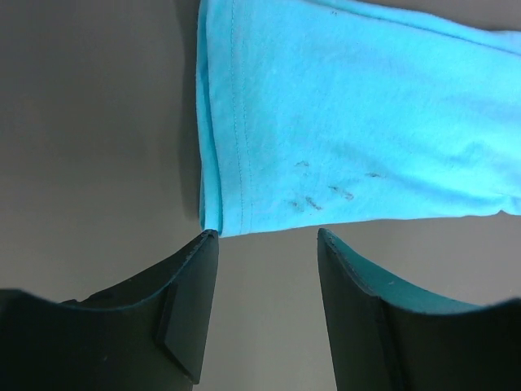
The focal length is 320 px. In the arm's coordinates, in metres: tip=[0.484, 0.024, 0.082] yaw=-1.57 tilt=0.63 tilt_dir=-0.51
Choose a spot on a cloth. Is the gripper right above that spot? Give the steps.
Cloth: at (346, 112)
Going straight down, the gripper lands at: (241, 204)
Offset right in the image ≈ 0.068 m
Offset up in the image ≈ 0.051 m
Image right, in the arm's axes = (cos(yaw), sin(yaw)) = (cos(-1.57), sin(-1.57)) = (0.001, -1.000)
Image up, in the arm's axes = (-sin(yaw), cos(yaw)) = (1.000, 0.001)
Move = offset right × image right + offset up × image up = 0.068 × (0.001, -1.000) + 0.051 × (1.000, 0.001) = (0.051, -0.068) m
New position = tip + move = (0.484, 0.024) + (0.051, -0.068) = (0.535, -0.044) m
Length of the move = √(0.051² + (-0.068)²) = 0.085 m
Lined up (within 0.02 m)? 0.085 ≥ 0.02, so no
